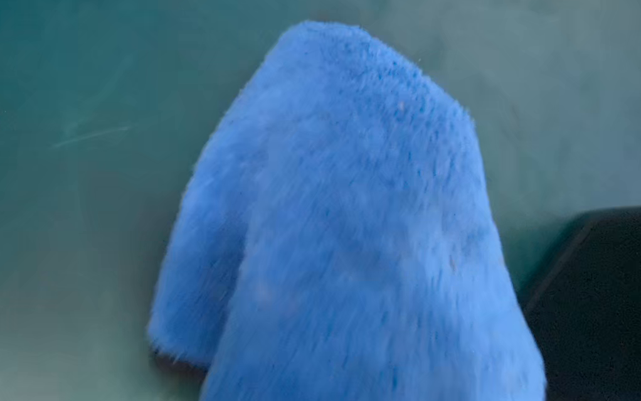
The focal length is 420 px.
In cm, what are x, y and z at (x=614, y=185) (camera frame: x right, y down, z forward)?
(14.1, -0.6, 20.6)

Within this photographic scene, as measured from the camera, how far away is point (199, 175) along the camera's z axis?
123mm

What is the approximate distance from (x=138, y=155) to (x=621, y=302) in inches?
6.69

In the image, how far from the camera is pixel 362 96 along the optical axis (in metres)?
0.110

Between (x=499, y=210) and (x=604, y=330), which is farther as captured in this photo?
(x=499, y=210)

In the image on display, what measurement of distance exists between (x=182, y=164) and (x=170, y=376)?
6.5cm

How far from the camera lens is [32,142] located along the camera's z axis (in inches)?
5.07

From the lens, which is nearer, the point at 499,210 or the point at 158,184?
the point at 158,184

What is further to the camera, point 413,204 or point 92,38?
point 92,38

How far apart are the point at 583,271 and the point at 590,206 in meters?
0.044

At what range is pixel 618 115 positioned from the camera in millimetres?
210

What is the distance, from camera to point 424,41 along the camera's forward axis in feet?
0.585

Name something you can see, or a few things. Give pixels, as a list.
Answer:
- fluffy blue cloth (342, 299)

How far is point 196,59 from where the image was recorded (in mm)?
147

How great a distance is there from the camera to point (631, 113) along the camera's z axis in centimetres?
21.3

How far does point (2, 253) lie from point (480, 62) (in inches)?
7.47

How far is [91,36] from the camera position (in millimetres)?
137

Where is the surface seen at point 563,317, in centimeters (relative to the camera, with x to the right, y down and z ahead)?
(9.2, 4.2, 15.9)
